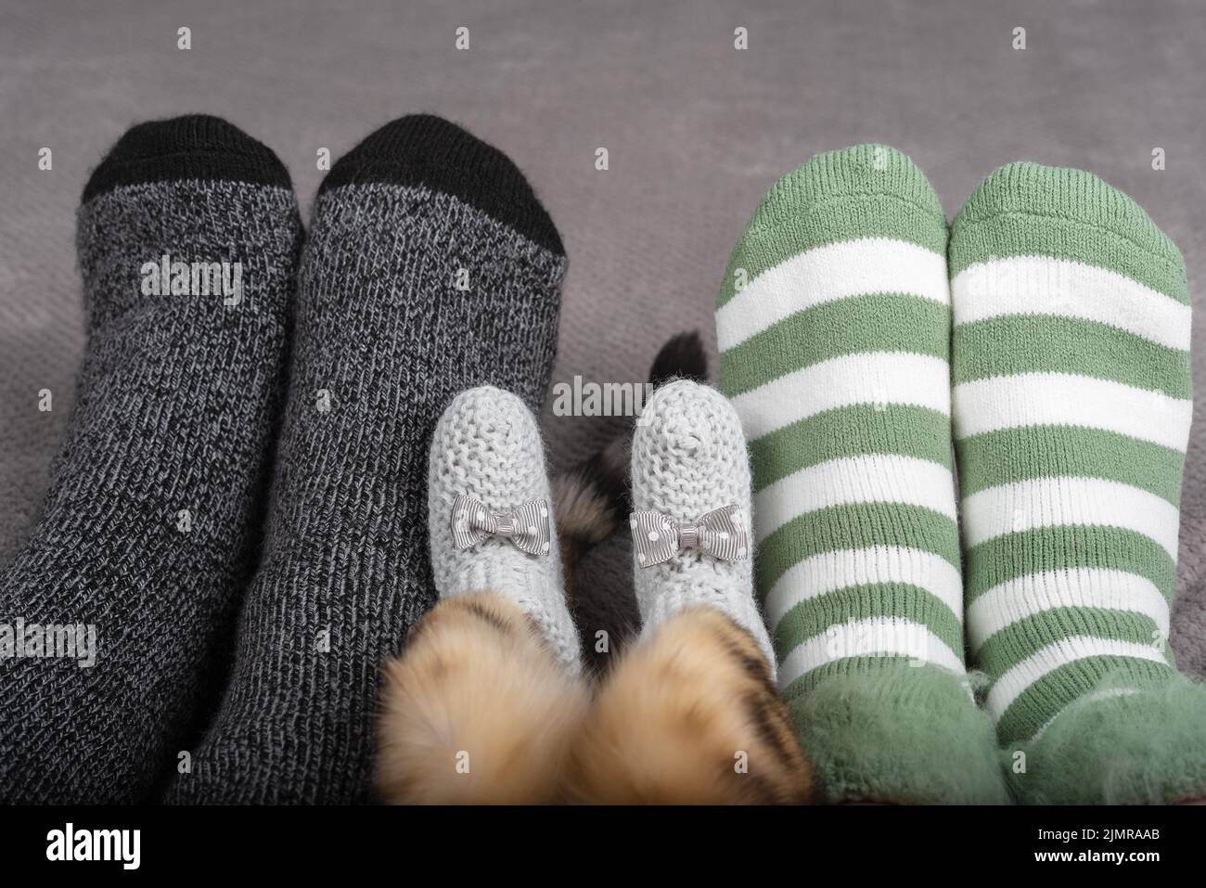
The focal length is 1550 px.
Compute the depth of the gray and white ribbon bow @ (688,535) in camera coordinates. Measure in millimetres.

568 millimetres

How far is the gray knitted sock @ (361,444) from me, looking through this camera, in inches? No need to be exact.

24 inches

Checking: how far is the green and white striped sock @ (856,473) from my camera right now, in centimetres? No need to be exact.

63 centimetres

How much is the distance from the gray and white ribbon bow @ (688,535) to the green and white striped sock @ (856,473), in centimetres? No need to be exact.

10 centimetres

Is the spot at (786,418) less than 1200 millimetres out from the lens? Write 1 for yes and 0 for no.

1

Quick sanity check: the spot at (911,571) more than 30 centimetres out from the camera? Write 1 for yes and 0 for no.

1

